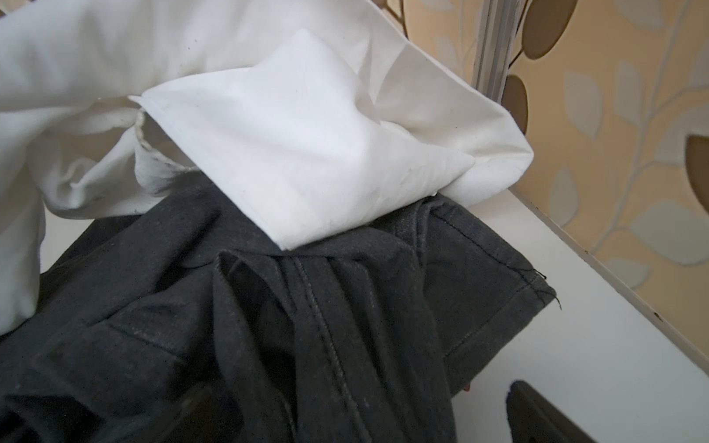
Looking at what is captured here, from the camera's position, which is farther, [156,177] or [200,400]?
[156,177]

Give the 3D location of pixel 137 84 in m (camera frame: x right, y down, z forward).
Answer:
(-0.104, -0.062, 0.146)

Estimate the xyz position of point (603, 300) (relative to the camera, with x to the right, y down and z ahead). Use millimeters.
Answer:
(198, 59, 229)

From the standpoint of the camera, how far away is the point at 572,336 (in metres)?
0.209

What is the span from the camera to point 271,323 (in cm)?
12.1

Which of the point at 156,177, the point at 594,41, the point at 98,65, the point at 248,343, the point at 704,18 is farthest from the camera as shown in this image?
the point at 594,41

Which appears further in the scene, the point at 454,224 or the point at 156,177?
the point at 454,224

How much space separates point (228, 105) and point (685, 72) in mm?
340

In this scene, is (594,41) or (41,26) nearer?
(41,26)

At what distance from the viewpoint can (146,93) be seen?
14.1cm

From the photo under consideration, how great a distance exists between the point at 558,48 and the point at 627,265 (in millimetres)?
238

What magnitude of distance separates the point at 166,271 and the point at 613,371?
10.72 inches

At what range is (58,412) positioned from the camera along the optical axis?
0.358 feet

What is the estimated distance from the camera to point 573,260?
0.261 metres

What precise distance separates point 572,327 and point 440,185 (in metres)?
0.147

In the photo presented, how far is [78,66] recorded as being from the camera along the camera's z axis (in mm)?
130

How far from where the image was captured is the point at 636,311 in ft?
0.724

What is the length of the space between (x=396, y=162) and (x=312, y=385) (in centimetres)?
9.9

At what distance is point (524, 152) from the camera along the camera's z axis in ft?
0.696

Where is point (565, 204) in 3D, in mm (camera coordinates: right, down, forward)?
(261, -20, 361)

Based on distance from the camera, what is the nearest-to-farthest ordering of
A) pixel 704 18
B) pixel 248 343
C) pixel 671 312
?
1. pixel 248 343
2. pixel 704 18
3. pixel 671 312

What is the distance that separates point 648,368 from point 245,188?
0.890ft

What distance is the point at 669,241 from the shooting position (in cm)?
25.6
